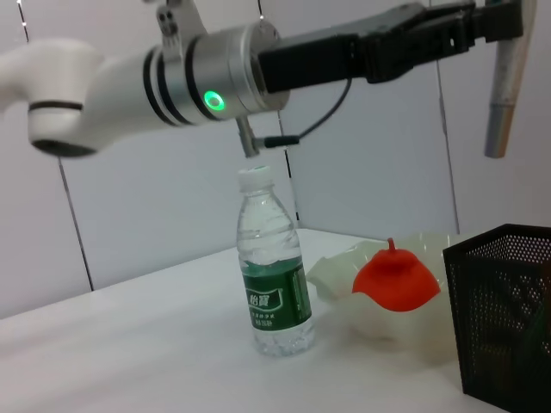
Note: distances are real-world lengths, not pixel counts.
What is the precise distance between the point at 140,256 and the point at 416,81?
1.783 feet

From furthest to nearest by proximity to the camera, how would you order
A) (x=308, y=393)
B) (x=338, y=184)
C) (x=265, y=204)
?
(x=338, y=184), (x=265, y=204), (x=308, y=393)

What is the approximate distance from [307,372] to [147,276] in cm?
50.5

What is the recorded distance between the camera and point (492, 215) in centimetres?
64.8

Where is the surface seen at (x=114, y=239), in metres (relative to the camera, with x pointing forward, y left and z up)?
(0.896, 0.286, -0.054)

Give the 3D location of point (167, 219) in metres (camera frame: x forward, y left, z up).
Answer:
(0.938, 0.205, -0.021)

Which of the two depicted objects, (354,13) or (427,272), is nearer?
(427,272)

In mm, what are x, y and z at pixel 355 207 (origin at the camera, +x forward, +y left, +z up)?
(886, -127, 0)

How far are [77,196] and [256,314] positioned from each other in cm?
50.0

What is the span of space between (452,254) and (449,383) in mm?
110

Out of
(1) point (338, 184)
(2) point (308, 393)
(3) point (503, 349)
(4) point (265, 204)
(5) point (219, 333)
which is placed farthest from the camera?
(1) point (338, 184)

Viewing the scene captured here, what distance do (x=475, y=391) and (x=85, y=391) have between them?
1.152ft

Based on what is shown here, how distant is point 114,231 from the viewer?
2.940 ft

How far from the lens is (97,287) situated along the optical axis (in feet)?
2.916

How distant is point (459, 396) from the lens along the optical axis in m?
0.378

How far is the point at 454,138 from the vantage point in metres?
0.672

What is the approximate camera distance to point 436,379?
40.7cm

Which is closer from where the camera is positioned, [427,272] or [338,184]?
[427,272]

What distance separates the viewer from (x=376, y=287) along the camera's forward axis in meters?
0.501

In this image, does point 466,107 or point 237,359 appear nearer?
point 237,359

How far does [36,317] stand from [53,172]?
0.754ft

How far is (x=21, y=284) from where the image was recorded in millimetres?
833

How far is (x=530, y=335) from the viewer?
320 mm
